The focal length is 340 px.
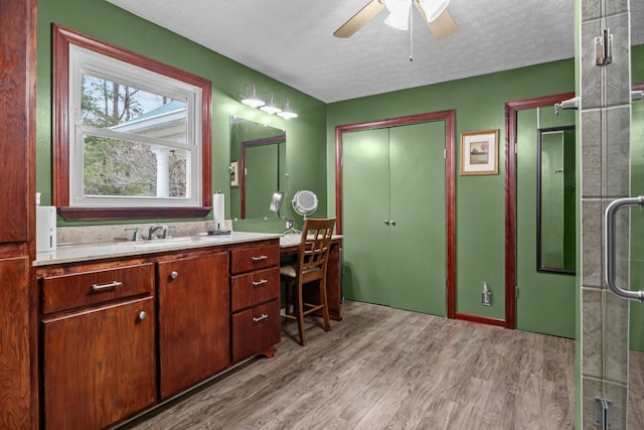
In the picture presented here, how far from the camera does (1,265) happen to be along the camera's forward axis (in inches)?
49.2

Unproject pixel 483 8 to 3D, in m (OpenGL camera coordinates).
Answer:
(1.03, 1.31, -2.18)

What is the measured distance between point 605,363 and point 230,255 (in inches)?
72.3

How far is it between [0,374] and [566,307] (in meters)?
3.67

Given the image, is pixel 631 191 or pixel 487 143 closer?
pixel 631 191

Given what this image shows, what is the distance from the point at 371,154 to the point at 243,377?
263 centimetres

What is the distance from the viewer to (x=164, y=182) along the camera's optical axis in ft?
8.11

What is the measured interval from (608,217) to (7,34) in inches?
80.2

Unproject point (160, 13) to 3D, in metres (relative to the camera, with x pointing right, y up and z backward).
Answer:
(-1.06, 1.33, -2.26)

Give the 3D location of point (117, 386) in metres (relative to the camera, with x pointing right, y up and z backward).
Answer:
(-0.95, -0.79, -1.59)

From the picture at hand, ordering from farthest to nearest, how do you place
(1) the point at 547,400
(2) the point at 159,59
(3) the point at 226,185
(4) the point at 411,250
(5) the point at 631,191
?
(4) the point at 411,250 > (3) the point at 226,185 > (2) the point at 159,59 > (1) the point at 547,400 > (5) the point at 631,191

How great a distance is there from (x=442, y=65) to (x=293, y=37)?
139 cm

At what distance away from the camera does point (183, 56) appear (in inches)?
101

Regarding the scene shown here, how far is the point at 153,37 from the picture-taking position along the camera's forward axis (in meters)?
2.38

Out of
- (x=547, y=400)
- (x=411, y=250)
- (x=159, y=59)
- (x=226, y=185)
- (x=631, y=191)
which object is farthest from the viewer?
(x=411, y=250)

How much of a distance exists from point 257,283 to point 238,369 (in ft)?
1.97

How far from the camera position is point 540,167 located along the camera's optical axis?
3.01 m

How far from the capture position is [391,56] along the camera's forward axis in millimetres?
2889

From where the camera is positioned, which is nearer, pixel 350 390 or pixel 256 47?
pixel 350 390

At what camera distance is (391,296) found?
3.80m

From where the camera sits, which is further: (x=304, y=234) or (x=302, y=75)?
(x=302, y=75)

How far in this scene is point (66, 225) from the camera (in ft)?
6.42

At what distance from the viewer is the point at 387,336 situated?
2.96 metres
